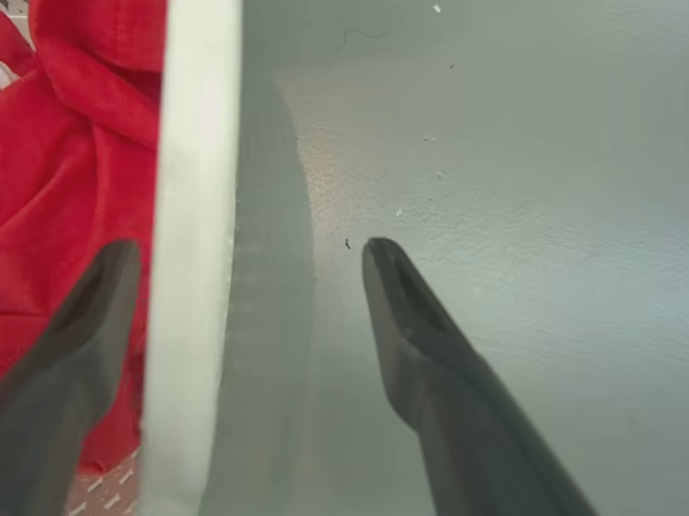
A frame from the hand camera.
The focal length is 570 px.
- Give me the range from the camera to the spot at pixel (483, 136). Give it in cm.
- About 24.0 centimeters.
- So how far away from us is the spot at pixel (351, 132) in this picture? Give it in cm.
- Around 23.9 centimeters.
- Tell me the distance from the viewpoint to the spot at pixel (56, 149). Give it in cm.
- Approximately 17.3 centimeters.
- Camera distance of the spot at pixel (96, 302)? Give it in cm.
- The spot at pixel (96, 302) sits about 8.4 centimeters away.
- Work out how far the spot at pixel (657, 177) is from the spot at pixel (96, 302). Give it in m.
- Roughly 0.228 meters.
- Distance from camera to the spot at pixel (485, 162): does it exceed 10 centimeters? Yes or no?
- yes
